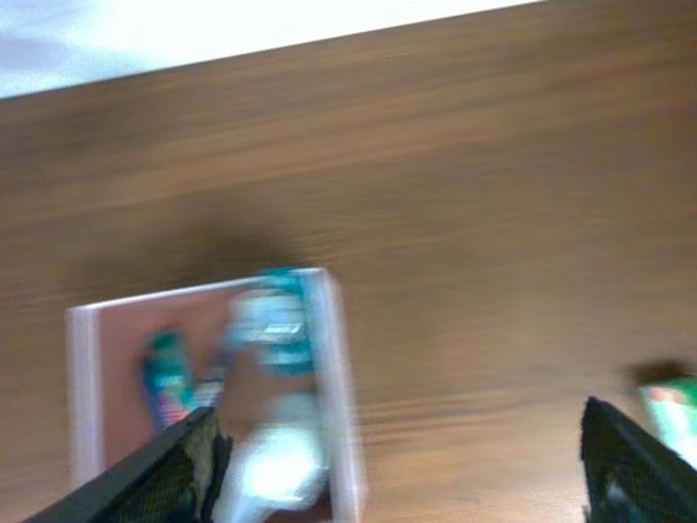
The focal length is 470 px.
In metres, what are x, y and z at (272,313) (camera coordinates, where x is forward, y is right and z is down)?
(0.292, -0.046, 0.032)

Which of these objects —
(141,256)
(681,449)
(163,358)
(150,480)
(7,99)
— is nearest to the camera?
(150,480)

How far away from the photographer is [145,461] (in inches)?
2.94

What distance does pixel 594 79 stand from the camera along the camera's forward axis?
0.474 meters

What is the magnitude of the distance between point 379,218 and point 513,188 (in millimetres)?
137

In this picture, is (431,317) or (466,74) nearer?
(431,317)

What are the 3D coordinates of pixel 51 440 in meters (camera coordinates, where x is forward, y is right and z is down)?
(0.464, -0.281, 0.170)

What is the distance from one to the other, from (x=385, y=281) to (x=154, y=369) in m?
0.231

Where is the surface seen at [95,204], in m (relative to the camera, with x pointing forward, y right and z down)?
(0.509, -0.263, -0.060)

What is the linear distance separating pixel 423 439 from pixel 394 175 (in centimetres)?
25.6

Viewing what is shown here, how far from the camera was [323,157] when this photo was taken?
491mm

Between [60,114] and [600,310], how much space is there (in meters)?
0.601

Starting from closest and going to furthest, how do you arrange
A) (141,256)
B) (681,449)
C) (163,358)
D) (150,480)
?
1. (150,480)
2. (681,449)
3. (163,358)
4. (141,256)

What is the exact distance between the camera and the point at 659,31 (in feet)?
1.564

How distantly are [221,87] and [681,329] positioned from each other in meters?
0.525

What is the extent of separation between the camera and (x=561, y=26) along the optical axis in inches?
19.31

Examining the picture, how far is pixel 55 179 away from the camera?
52.0 cm

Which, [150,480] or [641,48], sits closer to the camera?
[150,480]

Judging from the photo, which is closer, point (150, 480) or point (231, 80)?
point (150, 480)

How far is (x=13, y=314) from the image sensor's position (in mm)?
494

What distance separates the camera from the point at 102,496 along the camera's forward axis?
6.6cm

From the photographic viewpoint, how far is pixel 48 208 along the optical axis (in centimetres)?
51.4

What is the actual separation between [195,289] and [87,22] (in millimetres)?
291
